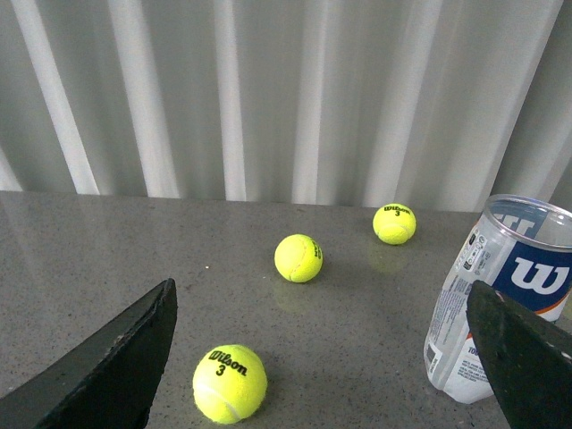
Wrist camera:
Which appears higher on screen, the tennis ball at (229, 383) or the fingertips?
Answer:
The fingertips
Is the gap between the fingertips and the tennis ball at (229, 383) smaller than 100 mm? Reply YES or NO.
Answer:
NO
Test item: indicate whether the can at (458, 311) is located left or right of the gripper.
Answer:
Right
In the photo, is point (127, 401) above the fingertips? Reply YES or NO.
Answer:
NO
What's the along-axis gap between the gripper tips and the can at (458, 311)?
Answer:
About 16.2 cm
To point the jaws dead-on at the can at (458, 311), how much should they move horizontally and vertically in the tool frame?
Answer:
15.0 cm right / 16.6 cm down
